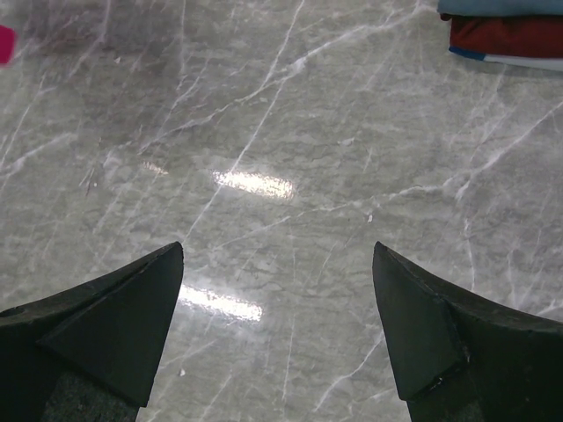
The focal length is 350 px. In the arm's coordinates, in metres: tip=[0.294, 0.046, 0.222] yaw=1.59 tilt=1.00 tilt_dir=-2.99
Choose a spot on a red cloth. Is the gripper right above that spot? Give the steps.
Red cloth: pixel (534, 37)
Spot straight below the gripper: (330, 249)
Gap right in the picture ~ 0.181 m
Gap up in the picture ~ 0.179 m
Picture right, in the arm's axes = (cos(yaw), sin(yaw)) = (cos(1.59), sin(1.59)) = (-0.019, 1.000)
Picture up, in the arm's axes = (-sin(yaw), cos(yaw)) = (-1.000, -0.019)
Move = gap right * picture right + gap up * picture up = 0.181 * (-0.019, 1.000) + 0.179 * (-1.000, -0.019) = (-0.182, 0.178) m
Goal = tip + move = (0.294, 0.046) + (-0.182, 0.178) = (0.112, 0.224) m
Distance to move = sqrt((-0.182)**2 + 0.178**2) = 0.255 m
Lined up (within 0.02 m)? 0.255 >= 0.02, so no
